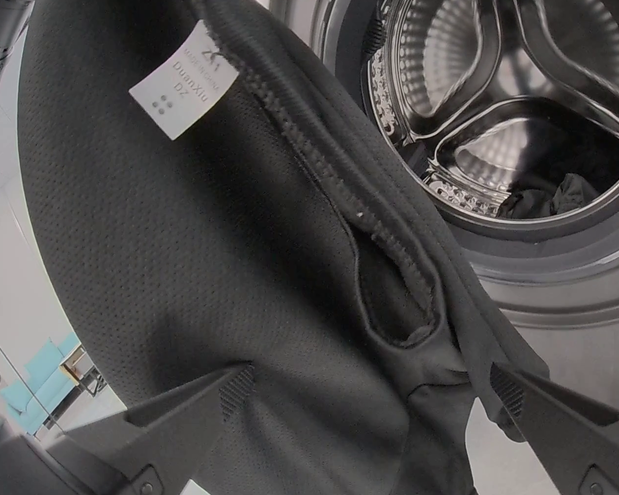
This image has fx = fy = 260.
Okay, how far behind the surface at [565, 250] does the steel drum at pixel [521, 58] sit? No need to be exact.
8 centimeters
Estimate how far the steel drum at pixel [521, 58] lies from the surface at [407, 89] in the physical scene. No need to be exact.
23 centimeters
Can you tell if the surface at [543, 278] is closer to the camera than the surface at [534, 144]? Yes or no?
yes
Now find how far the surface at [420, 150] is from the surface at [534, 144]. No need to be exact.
22 centimeters
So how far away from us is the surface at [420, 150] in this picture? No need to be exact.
45 centimeters
